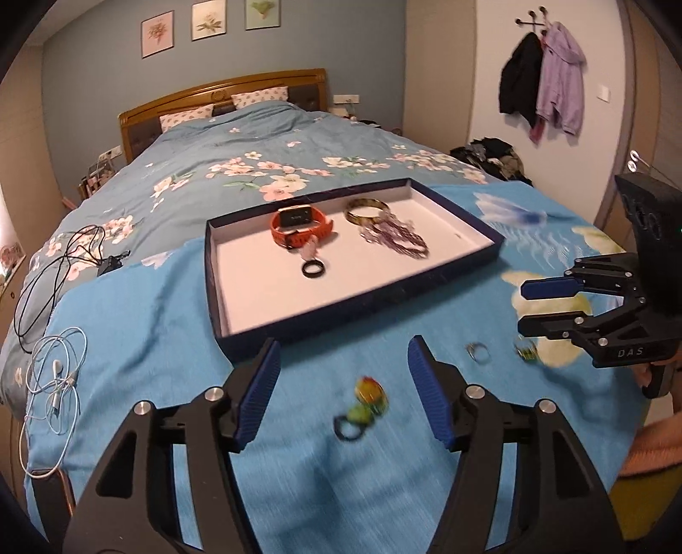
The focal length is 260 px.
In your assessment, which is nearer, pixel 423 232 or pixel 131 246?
pixel 423 232

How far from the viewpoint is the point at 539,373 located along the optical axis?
0.160 m

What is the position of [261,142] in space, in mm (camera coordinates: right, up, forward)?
(-388, 621, 1076)

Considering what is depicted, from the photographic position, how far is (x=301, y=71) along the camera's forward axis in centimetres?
169.0

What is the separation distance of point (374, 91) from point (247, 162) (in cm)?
203.2

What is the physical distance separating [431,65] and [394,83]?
46.5 centimetres

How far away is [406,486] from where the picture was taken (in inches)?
4.39

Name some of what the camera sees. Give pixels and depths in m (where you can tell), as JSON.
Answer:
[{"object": "colourful beaded ring", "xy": [367, 396]}, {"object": "silver ring", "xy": [478, 353]}, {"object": "dark blue tray", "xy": [362, 298], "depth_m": 0.194}, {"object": "bangle", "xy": [367, 211]}, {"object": "black ring", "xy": [314, 269]}, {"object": "orange watch", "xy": [299, 224], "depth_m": 0.320}]

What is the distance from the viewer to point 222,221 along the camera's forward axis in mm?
291

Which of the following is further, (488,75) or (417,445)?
(488,75)

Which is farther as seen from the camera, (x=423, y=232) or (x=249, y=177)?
(x=249, y=177)

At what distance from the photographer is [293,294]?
0.232 meters

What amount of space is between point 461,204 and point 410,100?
244.3cm

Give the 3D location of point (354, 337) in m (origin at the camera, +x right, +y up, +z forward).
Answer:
(0.008, -0.048, 0.198)

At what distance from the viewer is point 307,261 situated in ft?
0.852

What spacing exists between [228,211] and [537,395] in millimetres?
542

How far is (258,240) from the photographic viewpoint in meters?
0.296

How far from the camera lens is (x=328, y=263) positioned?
0.265m
